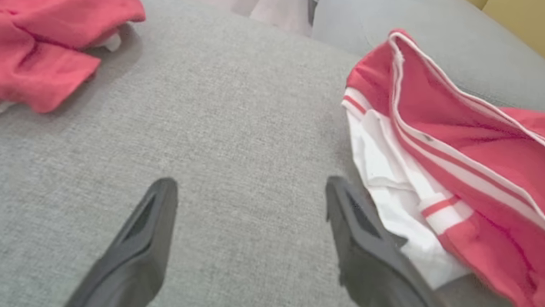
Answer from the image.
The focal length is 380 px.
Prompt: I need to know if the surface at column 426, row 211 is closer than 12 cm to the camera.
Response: no

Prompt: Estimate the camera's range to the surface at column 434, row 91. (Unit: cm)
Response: The depth is 22.5 cm.

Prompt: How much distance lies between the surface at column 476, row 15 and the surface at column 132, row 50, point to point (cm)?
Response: It's about 112.1 cm.

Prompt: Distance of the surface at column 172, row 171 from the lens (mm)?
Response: 185 mm, roughly.

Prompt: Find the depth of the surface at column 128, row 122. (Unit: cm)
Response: It's about 20.2 cm away.

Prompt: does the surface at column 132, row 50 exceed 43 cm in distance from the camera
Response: no

